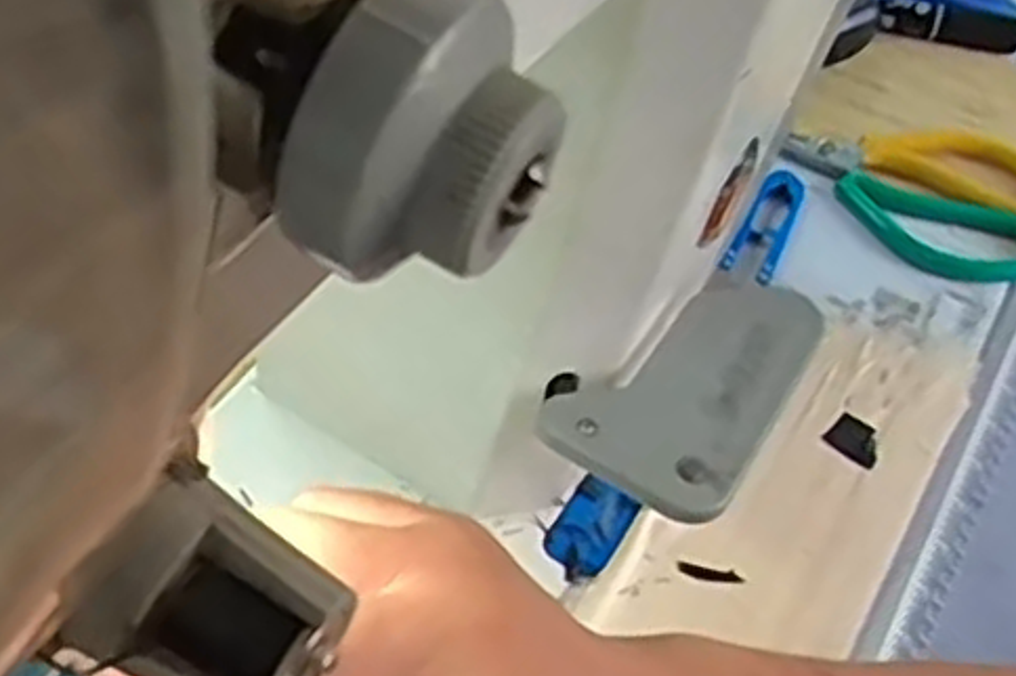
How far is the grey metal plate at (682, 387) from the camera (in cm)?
44.4
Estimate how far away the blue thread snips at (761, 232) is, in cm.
63.5
